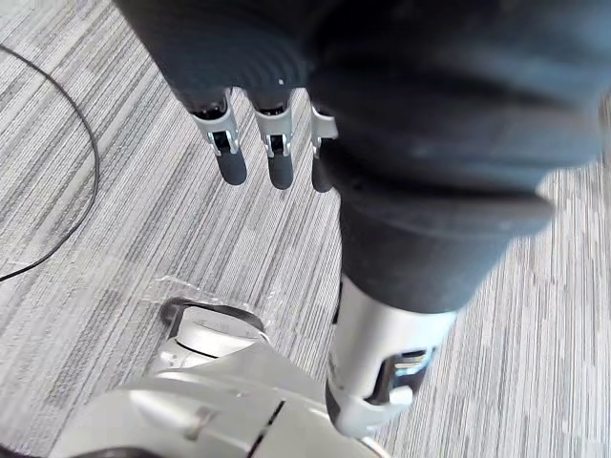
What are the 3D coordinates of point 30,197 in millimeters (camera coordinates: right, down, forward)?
(-478, -67, 483)

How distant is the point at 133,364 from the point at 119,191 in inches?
12.28

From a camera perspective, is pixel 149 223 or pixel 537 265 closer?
pixel 149 223

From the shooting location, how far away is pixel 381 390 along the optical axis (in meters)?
0.094

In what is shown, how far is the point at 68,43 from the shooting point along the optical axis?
551 millimetres

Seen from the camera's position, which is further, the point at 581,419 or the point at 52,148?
the point at 581,419

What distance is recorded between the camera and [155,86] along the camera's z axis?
607mm

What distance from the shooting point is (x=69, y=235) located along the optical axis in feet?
1.630

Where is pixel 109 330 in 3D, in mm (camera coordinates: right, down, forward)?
(-351, 160, 495)

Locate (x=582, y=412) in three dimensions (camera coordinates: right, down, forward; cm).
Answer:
(94.3, 62.0, 100.9)

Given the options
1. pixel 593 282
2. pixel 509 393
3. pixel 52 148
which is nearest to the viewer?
pixel 52 148

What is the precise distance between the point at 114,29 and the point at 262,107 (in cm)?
70.3

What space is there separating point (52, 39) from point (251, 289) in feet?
2.005

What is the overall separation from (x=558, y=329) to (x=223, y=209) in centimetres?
123.0

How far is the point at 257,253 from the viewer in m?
0.633

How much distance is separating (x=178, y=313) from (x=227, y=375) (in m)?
0.355

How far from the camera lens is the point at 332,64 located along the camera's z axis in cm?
5.0

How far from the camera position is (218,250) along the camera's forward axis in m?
0.597

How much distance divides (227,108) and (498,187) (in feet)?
0.359

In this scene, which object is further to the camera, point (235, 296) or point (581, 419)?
point (581, 419)

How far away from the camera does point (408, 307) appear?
7.0 cm

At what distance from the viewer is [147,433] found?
0.153 metres

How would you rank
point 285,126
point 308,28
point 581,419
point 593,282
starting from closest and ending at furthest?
point 308,28 < point 285,126 < point 581,419 < point 593,282
